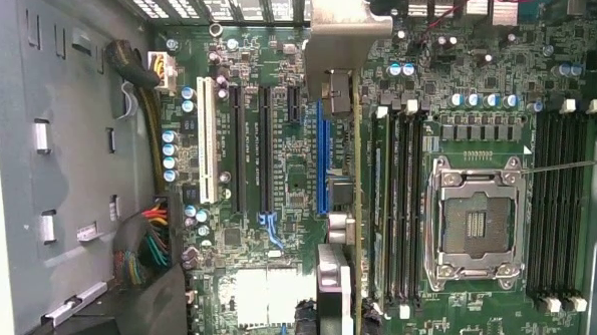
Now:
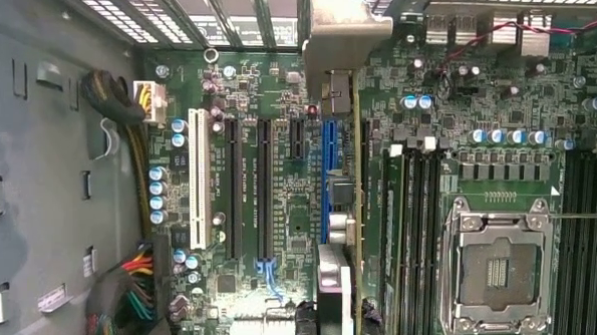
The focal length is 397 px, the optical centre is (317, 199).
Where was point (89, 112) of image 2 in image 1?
[112, 76]
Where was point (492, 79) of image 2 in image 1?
[469, 49]
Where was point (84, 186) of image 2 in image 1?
[109, 141]
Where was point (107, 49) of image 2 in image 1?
[125, 23]
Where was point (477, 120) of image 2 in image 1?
[456, 86]
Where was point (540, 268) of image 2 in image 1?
[514, 219]
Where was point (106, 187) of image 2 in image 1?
[126, 144]
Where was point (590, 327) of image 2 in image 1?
[560, 272]
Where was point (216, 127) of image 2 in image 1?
[221, 94]
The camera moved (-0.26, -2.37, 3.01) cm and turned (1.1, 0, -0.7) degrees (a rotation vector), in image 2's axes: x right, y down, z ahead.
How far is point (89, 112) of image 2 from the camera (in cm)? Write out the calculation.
Same point in image 1: (112, 76)
Lens distortion: small
Without the rotation = (112, 76) rotated by (-1.1, 0, 0.7) degrees = (115, 82)
Parallax in y = 82 - 112 = -30 px
Pixels from centre = 82 - 199 = -117 px
Depth = (focal length * move down - pixels from centre * move ahead) / parallax = (397 * (-2.37) - (-117) * 3.01) / (-30) = (-940.89 - (-352.17)) / (-30) = -588.72 / (-30) = 19.6 cm
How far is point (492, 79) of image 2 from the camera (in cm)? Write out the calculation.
Same point in image 1: (469, 49)
Lens distortion: small
Without the rotation = (469, 49) rotated by (-1.1, 0, 0.7) degrees = (470, 59)
Parallax in x = 470 - 492 = -22 px
Pixels from centre = 470 - 317 = 153 px
Depth = (focal length * move right - pixels from centre * move ahead) / parallax = (397 * (-0.26) - 153 * 3.01) / (-22) = (-103.22 - 460.53) / (-22) = -563.75 / (-22) = 25.6 cm
